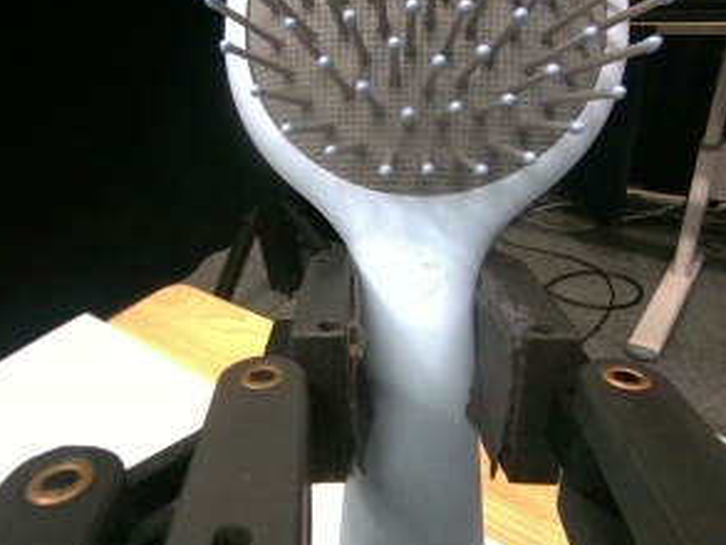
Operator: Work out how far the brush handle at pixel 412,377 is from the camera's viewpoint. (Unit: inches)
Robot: approximately 3.6 in
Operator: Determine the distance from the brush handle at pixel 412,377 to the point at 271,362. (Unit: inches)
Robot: approximately 1.2 in
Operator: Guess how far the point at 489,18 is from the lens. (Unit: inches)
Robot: approximately 3.3 in
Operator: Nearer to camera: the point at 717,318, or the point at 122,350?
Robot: the point at 122,350
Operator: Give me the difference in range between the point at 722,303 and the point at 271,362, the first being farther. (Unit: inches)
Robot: approximately 53.0 in
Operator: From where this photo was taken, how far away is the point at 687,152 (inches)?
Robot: approximately 65.4 in
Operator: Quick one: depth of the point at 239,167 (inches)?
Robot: approximately 58.8 in
